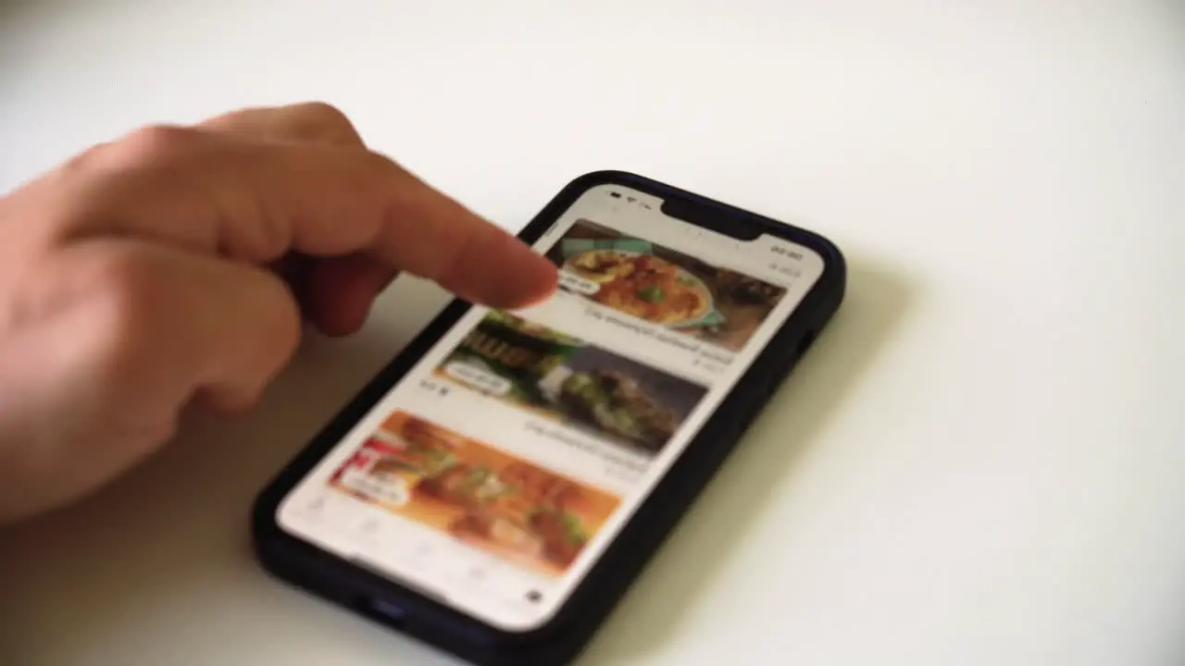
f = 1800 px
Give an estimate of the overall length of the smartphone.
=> 13.7 centimetres.
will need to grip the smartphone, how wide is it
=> Maybe 7.3 centimetres.
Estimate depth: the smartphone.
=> 41.7 centimetres, roughly.
